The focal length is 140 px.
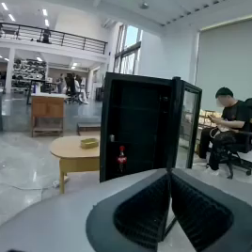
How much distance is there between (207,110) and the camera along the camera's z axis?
2383 millimetres

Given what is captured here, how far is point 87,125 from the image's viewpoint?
10.030 feet

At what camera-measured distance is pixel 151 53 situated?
3.616 m

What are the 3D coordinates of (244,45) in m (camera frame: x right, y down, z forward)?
(1.871, -1.298, 1.534)

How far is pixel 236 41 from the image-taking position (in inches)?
64.58

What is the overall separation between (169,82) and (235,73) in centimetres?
202.8

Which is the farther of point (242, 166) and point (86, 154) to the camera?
point (242, 166)

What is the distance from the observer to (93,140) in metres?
1.363

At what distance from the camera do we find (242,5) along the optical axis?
4.124 feet

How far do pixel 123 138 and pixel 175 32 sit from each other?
315.3cm

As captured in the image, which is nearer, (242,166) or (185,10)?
(242,166)

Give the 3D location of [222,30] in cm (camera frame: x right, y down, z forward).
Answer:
(170.9, -177.8, 183.7)

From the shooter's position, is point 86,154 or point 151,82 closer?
point 151,82

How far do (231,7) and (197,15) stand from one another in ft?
2.652

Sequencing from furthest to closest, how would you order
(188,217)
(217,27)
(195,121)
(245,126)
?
(217,27), (245,126), (195,121), (188,217)

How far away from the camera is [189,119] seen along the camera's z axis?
0.840m

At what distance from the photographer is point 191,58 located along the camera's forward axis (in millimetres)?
2458

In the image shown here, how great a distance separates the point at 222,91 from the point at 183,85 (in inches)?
52.90

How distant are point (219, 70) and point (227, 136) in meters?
1.401

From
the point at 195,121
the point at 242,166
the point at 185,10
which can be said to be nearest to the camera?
the point at 195,121

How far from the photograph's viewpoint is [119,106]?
2.518 ft

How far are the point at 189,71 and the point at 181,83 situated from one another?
235.3cm

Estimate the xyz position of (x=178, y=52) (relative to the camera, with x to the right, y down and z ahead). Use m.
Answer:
(1.114, -1.671, 2.766)
